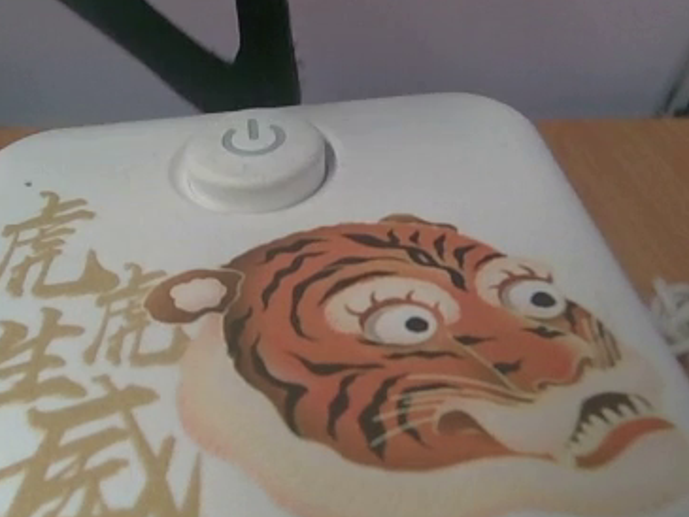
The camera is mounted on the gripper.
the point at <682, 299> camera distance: 18.9 inches
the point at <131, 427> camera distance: 2.4 inches
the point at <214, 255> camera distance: 3.0 inches
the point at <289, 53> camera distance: 6.0 inches
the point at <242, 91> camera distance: 5.9 inches
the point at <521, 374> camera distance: 2.5 inches
